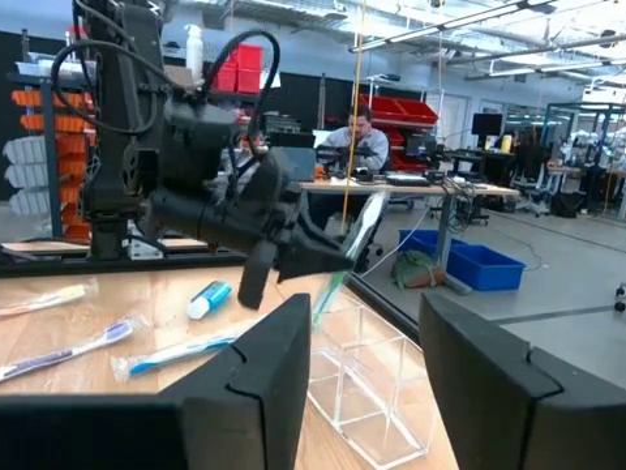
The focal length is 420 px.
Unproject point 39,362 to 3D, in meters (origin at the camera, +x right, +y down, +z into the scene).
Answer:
(-0.275, 0.128, 0.426)

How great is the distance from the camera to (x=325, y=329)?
54.8 centimetres

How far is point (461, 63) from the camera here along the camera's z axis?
5.37 meters

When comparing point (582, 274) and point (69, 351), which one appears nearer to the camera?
point (69, 351)

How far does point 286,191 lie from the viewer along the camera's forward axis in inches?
17.80

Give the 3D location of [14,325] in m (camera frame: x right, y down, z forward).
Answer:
(-0.350, 0.107, 0.499)

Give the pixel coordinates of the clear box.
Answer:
(355,380)

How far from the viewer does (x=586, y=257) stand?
13.306ft

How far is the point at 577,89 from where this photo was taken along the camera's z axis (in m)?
5.65

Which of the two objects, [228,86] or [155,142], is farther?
[228,86]

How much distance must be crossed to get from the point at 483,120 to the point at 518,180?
2.977 ft

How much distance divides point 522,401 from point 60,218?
2.85 meters

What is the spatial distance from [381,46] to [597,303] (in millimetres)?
3898

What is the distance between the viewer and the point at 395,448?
1.145ft

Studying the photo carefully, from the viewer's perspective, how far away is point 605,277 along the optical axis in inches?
138.32

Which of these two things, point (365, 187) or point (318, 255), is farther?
point (365, 187)

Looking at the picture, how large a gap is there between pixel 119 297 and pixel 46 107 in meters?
2.27

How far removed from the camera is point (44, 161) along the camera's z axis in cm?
257.4
